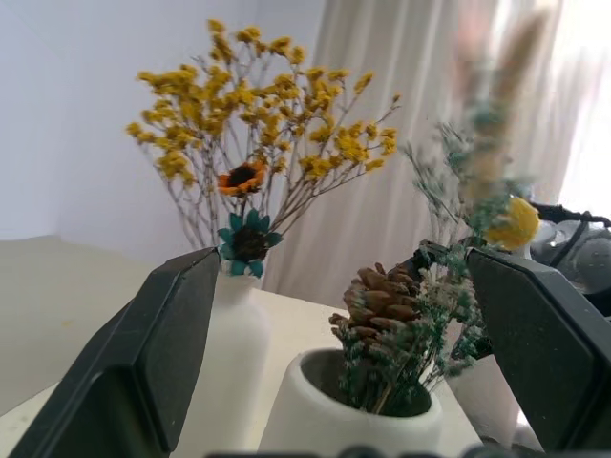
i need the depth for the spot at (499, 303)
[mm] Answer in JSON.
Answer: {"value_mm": 86}
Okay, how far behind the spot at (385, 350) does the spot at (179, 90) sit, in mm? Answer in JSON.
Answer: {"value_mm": 90}
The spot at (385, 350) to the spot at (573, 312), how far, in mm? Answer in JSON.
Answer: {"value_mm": 96}
